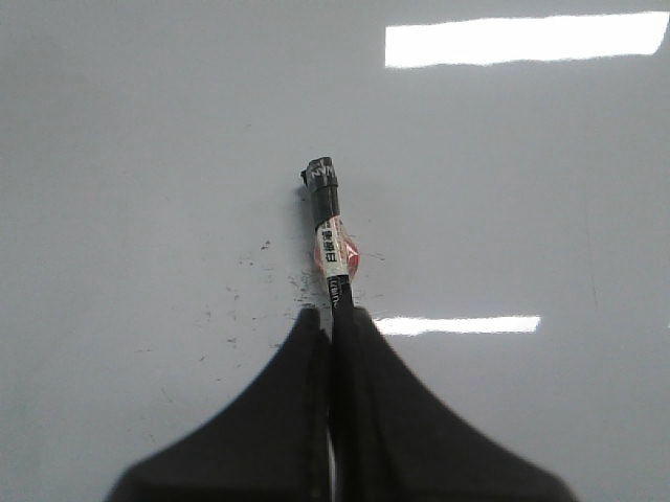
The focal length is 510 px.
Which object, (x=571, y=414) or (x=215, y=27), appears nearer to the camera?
(x=571, y=414)

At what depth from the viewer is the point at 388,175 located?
36.4cm

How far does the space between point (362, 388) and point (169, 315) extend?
27.9 centimetres

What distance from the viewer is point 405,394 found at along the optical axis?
84 mm

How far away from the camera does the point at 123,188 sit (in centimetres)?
36.1

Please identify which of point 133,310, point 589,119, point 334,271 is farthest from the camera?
point 589,119

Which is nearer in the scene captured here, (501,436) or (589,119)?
(501,436)

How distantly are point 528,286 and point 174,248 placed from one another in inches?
9.46

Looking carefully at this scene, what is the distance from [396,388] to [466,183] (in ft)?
0.965

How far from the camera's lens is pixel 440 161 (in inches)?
14.40

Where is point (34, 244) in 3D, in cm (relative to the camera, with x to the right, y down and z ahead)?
(-20.5, 1.1, 35.2)

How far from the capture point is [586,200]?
35.9cm

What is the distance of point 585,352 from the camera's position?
1.099 ft

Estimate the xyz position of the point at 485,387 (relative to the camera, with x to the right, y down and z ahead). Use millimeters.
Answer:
(95, 102, 330)

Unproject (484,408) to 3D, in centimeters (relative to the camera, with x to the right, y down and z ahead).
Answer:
(9.4, 11.4, 32.6)

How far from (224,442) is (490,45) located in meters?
0.382

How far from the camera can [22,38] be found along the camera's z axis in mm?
389

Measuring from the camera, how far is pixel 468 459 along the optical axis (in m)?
0.065

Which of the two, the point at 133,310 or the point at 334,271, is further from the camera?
the point at 133,310

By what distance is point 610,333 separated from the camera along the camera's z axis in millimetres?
338

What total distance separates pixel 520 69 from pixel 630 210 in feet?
0.417

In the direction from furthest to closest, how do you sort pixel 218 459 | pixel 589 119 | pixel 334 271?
pixel 589 119 → pixel 334 271 → pixel 218 459

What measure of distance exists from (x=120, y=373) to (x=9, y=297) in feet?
0.304
